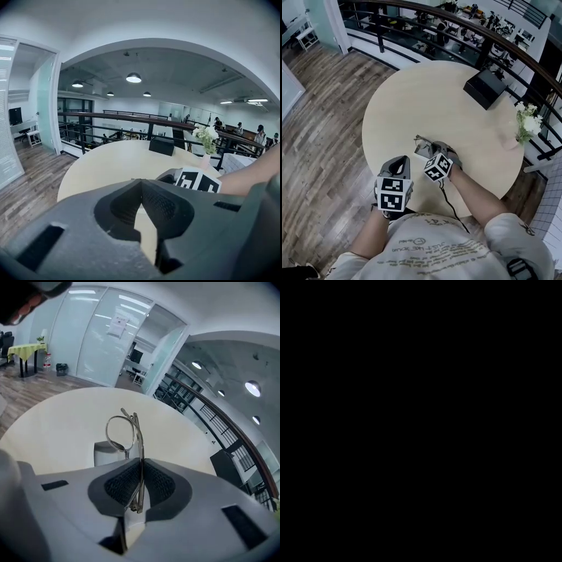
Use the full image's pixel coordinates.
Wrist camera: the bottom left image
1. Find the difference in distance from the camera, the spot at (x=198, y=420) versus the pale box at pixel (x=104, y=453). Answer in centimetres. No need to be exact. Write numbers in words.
four hundred ninety-four centimetres
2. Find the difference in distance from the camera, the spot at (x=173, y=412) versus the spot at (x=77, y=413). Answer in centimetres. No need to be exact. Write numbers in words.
thirty-three centimetres
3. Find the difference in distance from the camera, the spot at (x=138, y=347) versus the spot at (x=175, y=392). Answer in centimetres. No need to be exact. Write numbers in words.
one hundred seventy-seven centimetres
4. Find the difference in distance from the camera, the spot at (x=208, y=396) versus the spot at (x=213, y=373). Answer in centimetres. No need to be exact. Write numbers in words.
one hundred eighty-five centimetres
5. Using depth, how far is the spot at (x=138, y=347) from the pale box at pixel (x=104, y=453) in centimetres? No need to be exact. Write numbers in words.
four hundred ninety-four centimetres
